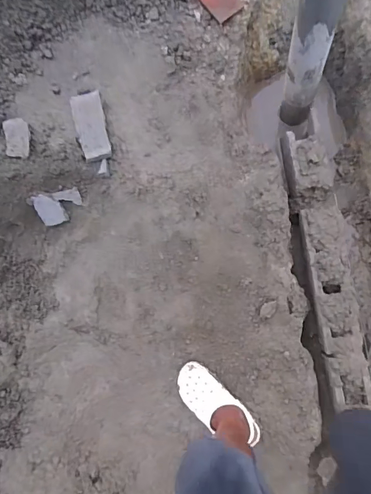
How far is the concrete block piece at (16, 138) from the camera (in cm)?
121.5
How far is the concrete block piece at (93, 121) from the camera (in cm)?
117.1
